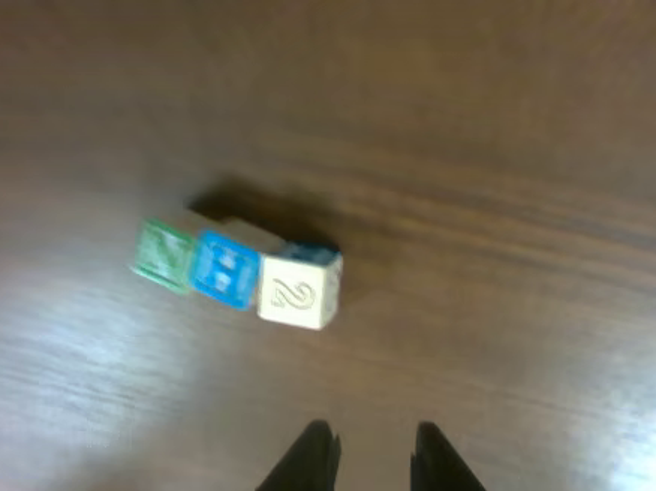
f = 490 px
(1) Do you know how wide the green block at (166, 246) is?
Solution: 2.7 centimeters
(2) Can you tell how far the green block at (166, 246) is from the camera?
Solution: 22.3 centimeters
